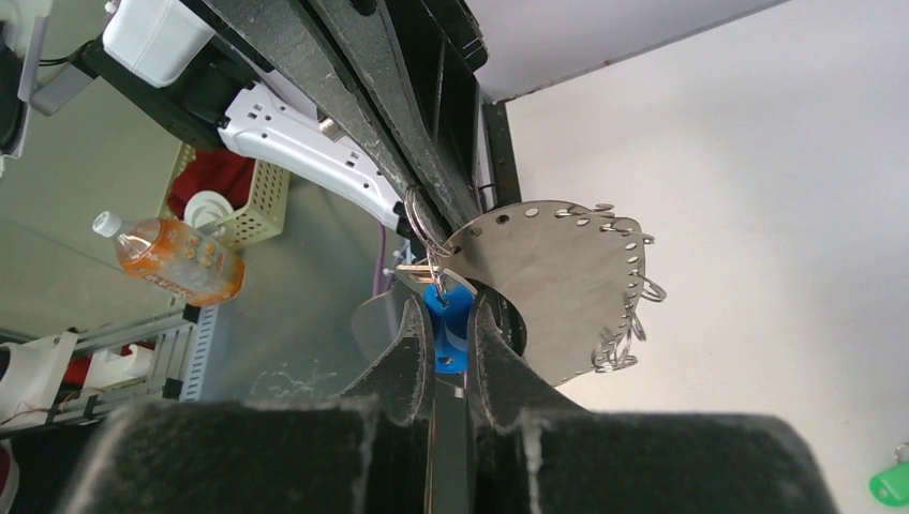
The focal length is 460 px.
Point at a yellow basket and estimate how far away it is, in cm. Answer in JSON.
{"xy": [254, 224], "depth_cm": 71.0}
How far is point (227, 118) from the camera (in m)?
0.44
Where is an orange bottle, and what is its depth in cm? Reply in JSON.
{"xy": [175, 257], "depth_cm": 62.2}
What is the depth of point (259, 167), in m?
0.72
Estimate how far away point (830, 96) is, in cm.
50.2
